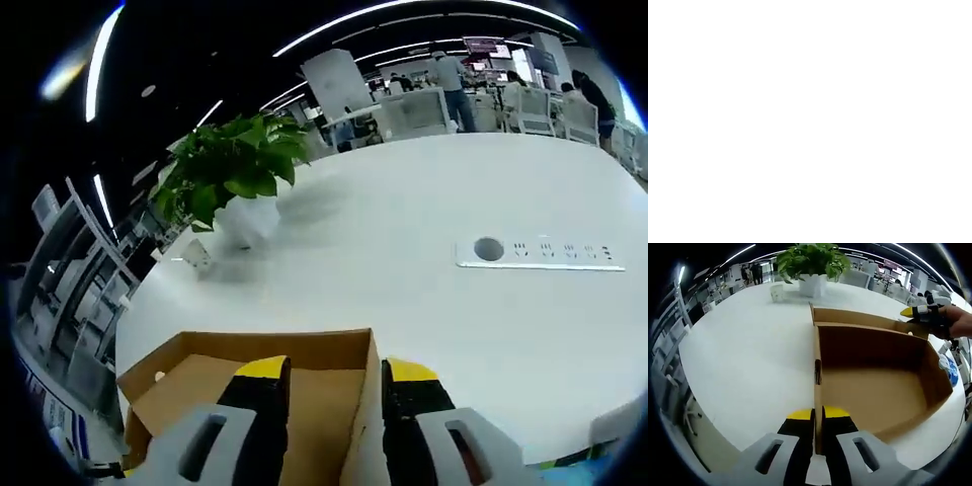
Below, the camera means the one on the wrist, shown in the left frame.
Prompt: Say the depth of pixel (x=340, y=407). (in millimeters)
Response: 143 millimeters.

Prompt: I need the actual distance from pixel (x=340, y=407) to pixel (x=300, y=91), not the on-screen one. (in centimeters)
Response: My estimate is 578.4 centimeters.

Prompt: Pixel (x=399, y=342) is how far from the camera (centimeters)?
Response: It's about 19.0 centimeters away.

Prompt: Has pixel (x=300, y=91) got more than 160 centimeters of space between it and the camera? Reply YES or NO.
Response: YES

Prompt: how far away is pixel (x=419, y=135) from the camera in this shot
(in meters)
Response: That's 1.279 meters.

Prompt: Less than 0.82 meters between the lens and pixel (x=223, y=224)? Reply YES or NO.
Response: YES

